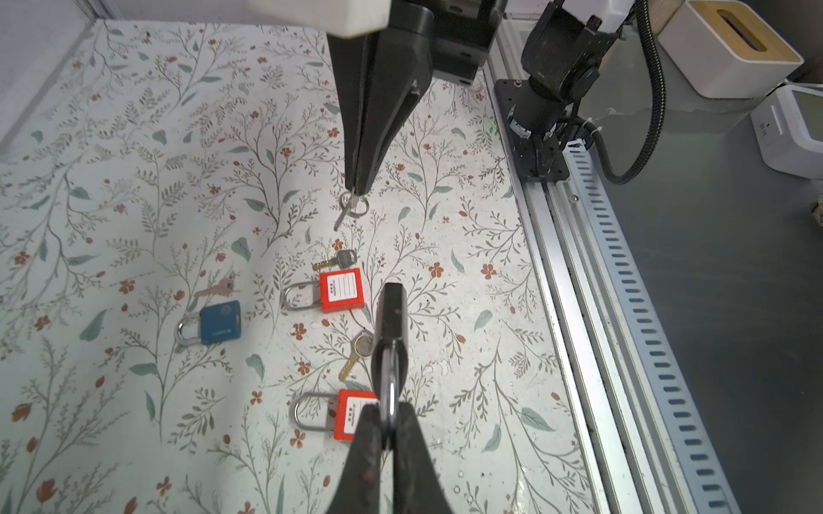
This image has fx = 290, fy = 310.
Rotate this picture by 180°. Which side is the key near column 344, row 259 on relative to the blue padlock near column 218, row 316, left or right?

Left.

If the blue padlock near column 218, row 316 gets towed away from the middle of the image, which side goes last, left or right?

Right.

